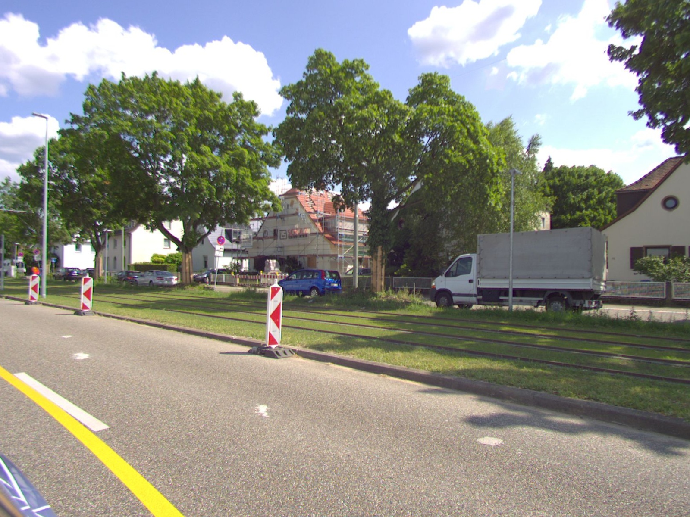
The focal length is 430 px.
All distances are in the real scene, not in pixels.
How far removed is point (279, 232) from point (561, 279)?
32375mm

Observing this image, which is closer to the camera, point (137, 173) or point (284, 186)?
point (137, 173)

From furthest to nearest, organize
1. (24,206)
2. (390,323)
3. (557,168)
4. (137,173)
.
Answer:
(24,206) > (557,168) > (137,173) > (390,323)

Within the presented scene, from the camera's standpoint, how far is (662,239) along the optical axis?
23.2 m

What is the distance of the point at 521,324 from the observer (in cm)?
1196

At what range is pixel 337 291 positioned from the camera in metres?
19.6

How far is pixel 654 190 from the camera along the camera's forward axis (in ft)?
76.7

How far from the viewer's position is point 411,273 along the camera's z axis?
27343 millimetres

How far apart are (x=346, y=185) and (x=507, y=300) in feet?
31.5

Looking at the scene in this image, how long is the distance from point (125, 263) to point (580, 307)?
64173 mm

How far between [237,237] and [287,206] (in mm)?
14774

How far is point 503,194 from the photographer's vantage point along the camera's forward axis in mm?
16513

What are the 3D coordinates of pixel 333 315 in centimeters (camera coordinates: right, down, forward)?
(-38, 181, 1406)

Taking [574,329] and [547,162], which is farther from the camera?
[547,162]

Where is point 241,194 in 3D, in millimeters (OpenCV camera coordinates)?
(-7416, -4491, 30916)

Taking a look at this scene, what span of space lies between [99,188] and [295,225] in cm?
1822

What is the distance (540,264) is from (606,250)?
2.43 meters

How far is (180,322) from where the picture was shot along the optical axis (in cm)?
1134

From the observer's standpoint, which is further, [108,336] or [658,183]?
[658,183]

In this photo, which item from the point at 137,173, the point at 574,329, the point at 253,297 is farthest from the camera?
the point at 137,173

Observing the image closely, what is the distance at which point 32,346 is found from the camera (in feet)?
25.9

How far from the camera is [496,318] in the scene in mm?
13037

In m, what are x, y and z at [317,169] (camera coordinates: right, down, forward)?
(-1.14, -3.55, 17.66)
